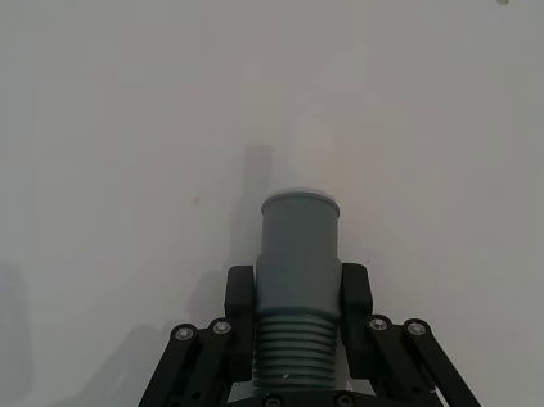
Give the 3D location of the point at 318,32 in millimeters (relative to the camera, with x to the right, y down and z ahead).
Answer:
(21, -75, 226)

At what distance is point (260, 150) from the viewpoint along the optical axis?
0.204m

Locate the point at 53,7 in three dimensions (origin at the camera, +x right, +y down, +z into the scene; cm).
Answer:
(-9.7, -8.7, 23.0)

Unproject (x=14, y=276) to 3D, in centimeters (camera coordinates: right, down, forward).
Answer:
(-8.9, 2.6, 17.5)

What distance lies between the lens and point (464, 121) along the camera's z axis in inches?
8.39

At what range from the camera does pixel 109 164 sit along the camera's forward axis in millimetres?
199

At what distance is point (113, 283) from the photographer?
0.179 metres

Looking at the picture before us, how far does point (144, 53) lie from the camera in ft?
0.725

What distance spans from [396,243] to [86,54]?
0.152m

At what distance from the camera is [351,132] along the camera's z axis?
0.204 m

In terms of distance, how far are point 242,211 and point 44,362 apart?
8.7cm

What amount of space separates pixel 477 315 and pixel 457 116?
0.085 meters

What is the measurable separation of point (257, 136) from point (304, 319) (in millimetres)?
82

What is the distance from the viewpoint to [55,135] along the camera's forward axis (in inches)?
7.97

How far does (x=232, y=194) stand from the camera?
0.198 m

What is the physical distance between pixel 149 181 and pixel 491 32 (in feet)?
0.561

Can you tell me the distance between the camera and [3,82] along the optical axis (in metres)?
0.212
